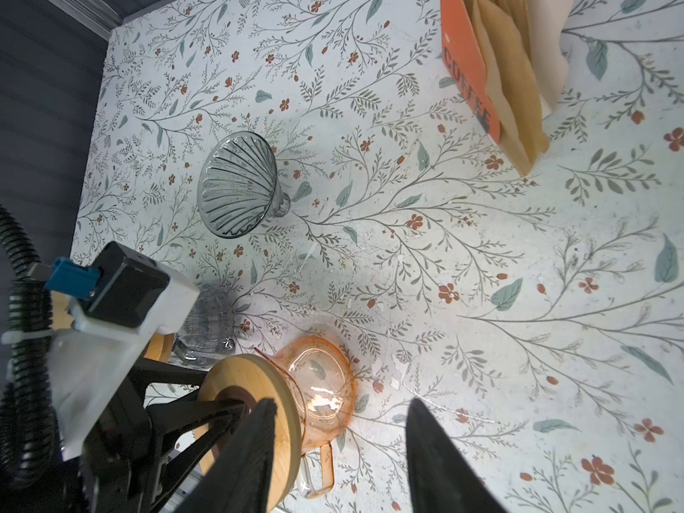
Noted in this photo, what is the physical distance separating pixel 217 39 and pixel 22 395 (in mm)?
532

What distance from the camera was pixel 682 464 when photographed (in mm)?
208

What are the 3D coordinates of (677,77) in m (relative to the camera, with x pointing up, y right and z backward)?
(0.134, 0.268, -0.228)

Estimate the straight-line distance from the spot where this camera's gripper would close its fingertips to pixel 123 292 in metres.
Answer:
0.120

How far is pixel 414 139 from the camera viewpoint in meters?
0.315

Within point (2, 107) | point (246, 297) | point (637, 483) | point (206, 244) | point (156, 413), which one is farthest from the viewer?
point (2, 107)

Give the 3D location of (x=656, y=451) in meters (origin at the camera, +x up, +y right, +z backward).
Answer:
(-0.133, 0.230, -0.214)

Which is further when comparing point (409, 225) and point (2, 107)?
point (2, 107)

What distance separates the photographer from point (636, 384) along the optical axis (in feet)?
0.728

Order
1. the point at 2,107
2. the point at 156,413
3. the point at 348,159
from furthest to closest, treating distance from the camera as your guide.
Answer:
the point at 2,107 → the point at 348,159 → the point at 156,413

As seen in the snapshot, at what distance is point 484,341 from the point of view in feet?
0.876

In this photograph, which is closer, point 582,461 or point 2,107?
point 582,461

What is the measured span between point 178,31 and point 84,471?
63.9 centimetres

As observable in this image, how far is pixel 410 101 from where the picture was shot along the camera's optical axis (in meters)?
0.321

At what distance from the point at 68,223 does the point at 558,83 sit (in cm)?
85.9

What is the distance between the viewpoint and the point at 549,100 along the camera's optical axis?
0.249 metres

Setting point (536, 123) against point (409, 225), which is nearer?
point (536, 123)

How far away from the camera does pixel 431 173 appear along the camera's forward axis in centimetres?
30.3

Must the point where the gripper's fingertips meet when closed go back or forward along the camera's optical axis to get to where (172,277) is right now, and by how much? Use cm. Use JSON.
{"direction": "forward", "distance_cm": 6.2}

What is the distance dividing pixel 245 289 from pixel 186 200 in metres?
0.187

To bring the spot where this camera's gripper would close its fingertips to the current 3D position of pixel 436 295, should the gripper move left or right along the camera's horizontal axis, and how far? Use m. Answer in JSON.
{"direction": "right", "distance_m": 0.095}

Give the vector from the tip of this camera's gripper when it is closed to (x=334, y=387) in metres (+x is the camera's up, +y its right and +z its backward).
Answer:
(-0.088, -0.007, -0.228)

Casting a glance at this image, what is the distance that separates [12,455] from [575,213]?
0.381 metres

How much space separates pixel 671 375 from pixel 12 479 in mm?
392

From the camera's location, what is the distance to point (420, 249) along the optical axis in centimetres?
30.0

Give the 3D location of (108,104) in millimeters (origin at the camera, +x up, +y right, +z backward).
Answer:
(299, -488, -594)

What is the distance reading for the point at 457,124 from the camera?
29.7 cm
